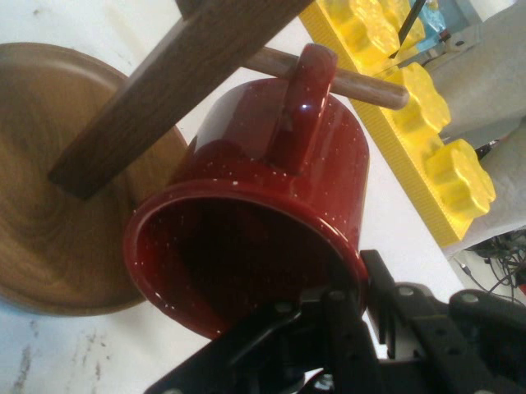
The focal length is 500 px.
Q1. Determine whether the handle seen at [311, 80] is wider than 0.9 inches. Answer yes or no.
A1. No.

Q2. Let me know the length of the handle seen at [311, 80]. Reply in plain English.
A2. Judging from the image, the handle seen at [311, 80] is about 1.7 inches long.

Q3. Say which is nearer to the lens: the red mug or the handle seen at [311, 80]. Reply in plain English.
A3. Between the handle seen at [311, 80] and the red mug, the nearer to the camera turns out to be the handle.

